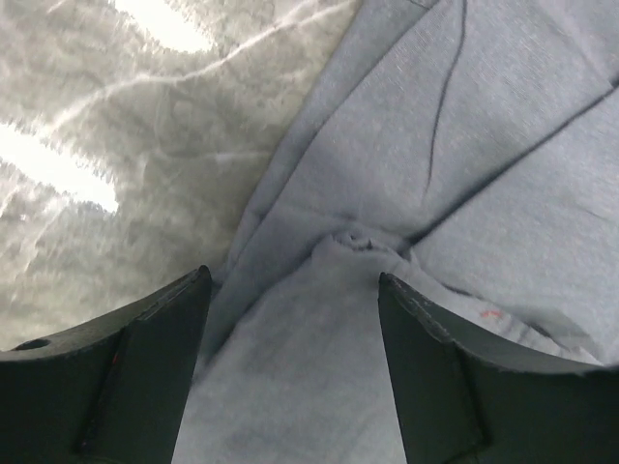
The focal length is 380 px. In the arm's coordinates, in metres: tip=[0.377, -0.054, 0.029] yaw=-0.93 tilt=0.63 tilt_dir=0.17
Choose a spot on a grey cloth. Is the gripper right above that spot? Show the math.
Grey cloth: at (456, 168)
Going straight down, the gripper lands at: (290, 275)
Offset right in the picture ≈ 0.079 m
Offset up in the picture ≈ 0.039 m
Picture right, in the arm's axes = (cos(yaw), sin(yaw)) = (cos(-0.93), sin(-0.93)) = (0.598, -0.802)
Picture up, in the arm's axes = (-sin(yaw), cos(yaw)) = (0.802, 0.598)
Move = offset right · picture right + offset up · picture up = 0.079 · (0.598, -0.802) + 0.039 · (0.802, 0.598) = (0.079, -0.040) m
Target = tip + move = (0.377, -0.054) + (0.079, -0.040) = (0.456, -0.094) m
Distance to move = √(0.079² + (-0.040)²) = 0.089 m
Lined up (within 0.02 m)? 0.089 ≥ 0.02, so no
